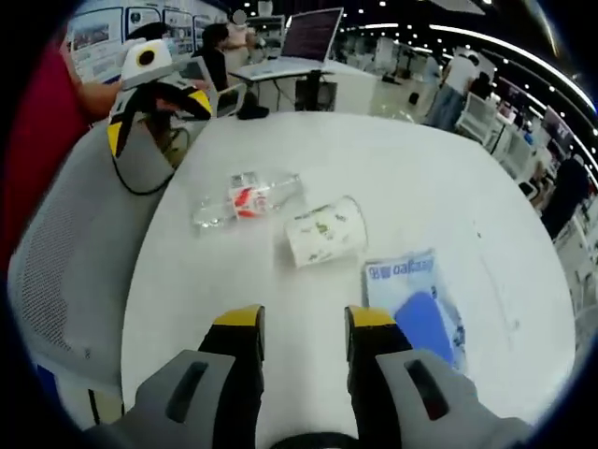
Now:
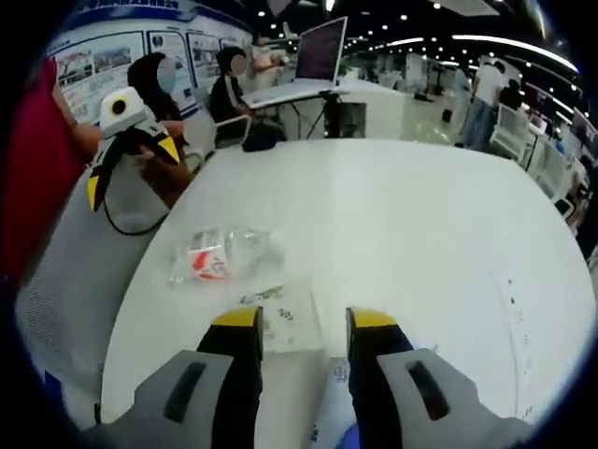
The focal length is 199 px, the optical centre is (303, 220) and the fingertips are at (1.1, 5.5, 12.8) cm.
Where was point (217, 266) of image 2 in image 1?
[258, 200]
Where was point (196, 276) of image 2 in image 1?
[234, 214]
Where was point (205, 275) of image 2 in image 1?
[243, 212]
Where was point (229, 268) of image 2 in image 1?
[267, 204]
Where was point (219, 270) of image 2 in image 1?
[258, 206]
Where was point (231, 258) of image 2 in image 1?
[271, 193]
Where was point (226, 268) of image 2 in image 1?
[265, 204]
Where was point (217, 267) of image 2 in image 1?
[258, 202]
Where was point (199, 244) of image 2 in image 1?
[240, 183]
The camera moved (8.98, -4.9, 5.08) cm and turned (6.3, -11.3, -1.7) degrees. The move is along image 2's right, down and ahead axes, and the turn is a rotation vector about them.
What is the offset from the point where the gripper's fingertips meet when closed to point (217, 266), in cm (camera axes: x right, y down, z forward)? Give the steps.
In image 1: (258, 200)
Lens distortion: too large to triangulate
Depth by eye ≈ 20.5 cm
Right of the camera ≈ -9.7 cm
Down from the camera ≈ 5.2 cm
Offset = (right, down, depth) - fingertips = (-9.7, 5.2, 20.5) - (1.1, 5.5, 12.8) = (-10.8, -0.3, 7.7) cm
Would the fingertips close on that exact spot? no
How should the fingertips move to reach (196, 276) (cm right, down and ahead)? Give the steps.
In image 1: (234, 214)
Lens distortion: too large to triangulate
Depth by eye ≈ 21.6 cm
Right of the camera ≈ -13.3 cm
Down from the camera ≈ 7.0 cm
Offset = (right, down, depth) - fingertips = (-13.3, 7.0, 21.6) - (1.1, 5.5, 12.8) = (-14.4, 1.5, 8.8) cm
Would the fingertips close on that exact spot? no
